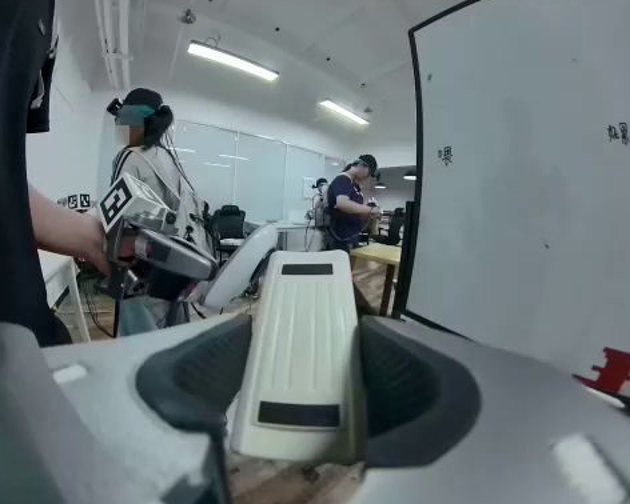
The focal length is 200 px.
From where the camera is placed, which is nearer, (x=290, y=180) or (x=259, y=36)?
(x=259, y=36)

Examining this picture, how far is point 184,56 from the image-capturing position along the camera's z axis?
6.539 ft

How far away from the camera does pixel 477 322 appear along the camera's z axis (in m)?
0.433

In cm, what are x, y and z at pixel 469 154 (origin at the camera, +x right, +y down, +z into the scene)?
(39.0, -22.8, 39.7)

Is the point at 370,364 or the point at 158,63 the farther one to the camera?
the point at 158,63

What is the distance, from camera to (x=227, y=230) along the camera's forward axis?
336.3 centimetres

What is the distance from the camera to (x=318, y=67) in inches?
108.57

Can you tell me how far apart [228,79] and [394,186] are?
4.427 metres

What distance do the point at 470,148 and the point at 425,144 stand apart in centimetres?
13.3

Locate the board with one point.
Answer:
[558, 172]

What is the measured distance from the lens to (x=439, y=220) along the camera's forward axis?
1.630 feet

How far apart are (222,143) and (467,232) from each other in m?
3.941

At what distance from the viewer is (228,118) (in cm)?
306.8

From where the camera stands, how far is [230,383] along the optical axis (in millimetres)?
81

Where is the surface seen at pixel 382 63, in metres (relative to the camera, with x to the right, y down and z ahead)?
(1.291, -3.343, 2.595)

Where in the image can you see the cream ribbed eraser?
(300, 343)

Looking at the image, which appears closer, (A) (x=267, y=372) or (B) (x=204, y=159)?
(A) (x=267, y=372)

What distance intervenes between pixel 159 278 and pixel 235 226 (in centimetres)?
344.5

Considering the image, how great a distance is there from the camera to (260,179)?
12.465ft
